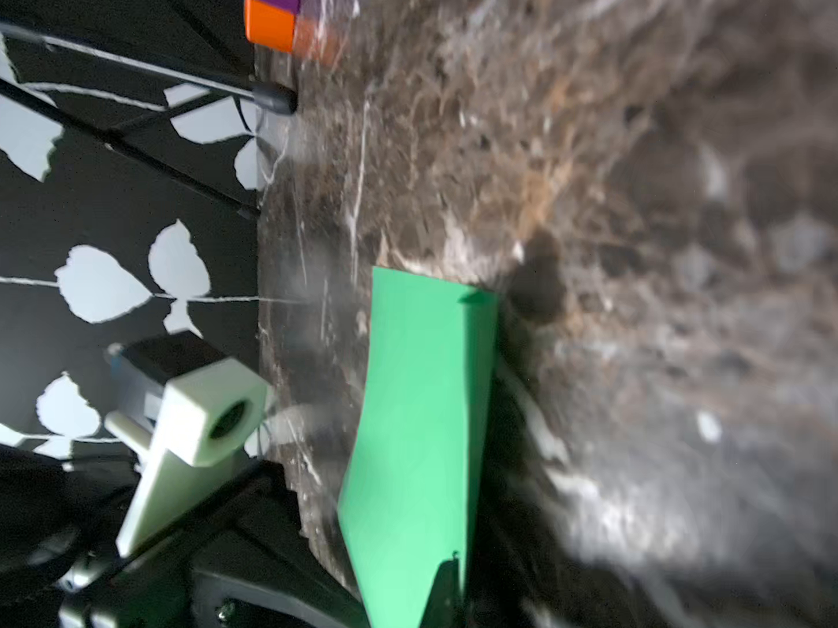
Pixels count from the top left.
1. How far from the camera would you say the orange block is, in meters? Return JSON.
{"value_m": 0.267}
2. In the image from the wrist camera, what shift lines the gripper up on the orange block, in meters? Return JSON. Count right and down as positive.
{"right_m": -0.128, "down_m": -0.157}
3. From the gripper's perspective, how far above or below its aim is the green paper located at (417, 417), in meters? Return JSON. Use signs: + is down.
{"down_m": -0.014}
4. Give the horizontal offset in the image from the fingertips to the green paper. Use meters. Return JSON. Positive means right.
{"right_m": -0.013}
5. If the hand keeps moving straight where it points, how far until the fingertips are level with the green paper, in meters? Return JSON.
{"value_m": 0.042}
